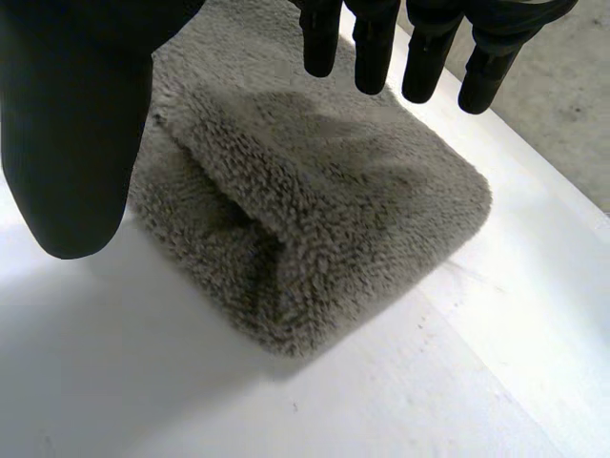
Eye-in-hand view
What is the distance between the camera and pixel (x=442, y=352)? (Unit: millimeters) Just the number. 174
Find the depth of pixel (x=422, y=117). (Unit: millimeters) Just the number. 377
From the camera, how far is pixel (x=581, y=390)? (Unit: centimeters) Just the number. 21.3
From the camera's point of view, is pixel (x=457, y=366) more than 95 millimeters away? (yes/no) Yes.
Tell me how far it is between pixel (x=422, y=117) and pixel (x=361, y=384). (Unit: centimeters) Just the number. 30.5
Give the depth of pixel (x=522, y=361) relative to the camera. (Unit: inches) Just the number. 8.0
